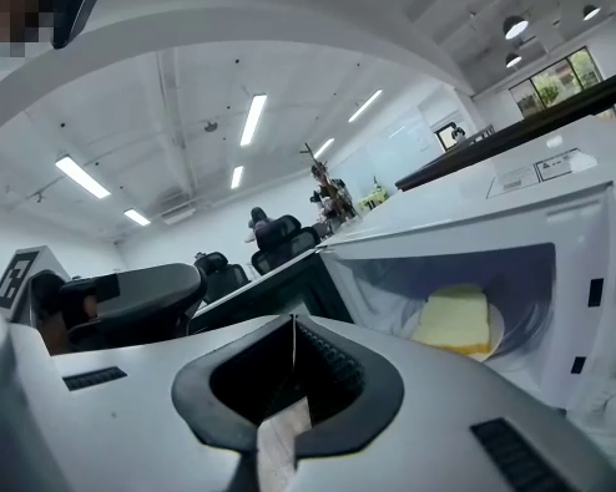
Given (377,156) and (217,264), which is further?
(377,156)

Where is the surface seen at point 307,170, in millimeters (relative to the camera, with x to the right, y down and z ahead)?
(-9, -2342, 5488)

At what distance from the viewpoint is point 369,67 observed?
289.6cm

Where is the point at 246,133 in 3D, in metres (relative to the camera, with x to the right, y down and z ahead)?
(-1.031, -1.857, 2.696)

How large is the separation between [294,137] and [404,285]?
5182 millimetres

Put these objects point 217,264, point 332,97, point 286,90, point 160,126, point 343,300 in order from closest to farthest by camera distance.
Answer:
point 343,300, point 217,264, point 160,126, point 286,90, point 332,97

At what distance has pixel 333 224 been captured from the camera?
211.0 cm

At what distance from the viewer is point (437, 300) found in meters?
0.282

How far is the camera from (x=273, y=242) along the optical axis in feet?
4.472

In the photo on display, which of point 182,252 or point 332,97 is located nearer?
point 332,97

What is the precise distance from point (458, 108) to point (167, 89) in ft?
18.555

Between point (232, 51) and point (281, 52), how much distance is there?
78.0 centimetres

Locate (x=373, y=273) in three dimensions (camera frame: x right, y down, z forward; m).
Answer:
(0.139, 0.060, 0.394)

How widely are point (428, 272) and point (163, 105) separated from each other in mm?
3243

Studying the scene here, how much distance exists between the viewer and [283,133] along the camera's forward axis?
4.177 metres

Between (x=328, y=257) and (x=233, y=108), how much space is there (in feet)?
12.291

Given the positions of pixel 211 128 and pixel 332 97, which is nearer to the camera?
pixel 211 128

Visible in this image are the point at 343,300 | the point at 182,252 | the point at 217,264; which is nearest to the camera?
the point at 343,300

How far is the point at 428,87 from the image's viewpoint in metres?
3.125

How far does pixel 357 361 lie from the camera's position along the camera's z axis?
0.067 metres

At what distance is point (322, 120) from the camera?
168.26 inches

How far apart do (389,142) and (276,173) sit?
331.5cm

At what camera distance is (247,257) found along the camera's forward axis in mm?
4485
